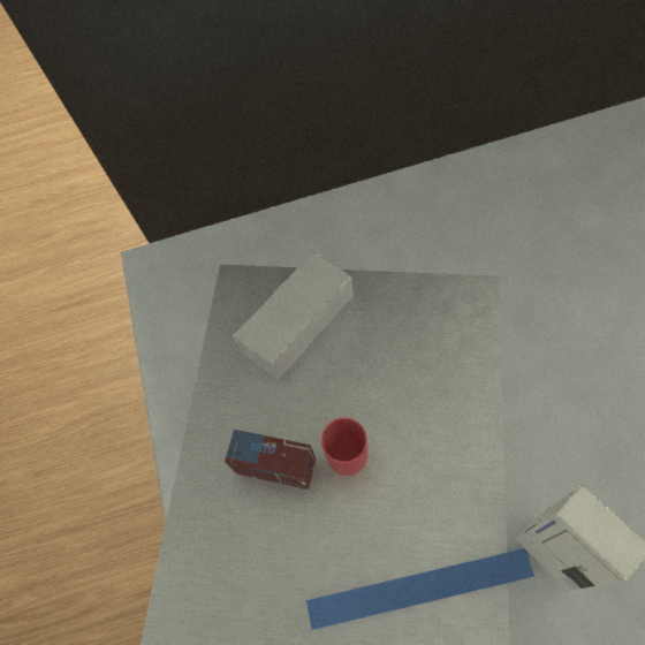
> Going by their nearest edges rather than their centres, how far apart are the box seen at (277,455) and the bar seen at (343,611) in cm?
7.8
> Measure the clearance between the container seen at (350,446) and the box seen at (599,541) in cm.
12.2
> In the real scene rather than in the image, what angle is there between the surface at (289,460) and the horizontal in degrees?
0
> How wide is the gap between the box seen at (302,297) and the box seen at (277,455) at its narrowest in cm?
5.9
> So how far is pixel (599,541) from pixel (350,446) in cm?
20.2
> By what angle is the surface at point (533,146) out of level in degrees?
0
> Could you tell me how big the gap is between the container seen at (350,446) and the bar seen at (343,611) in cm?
8.1
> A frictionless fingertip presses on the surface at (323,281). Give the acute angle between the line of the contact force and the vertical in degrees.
0
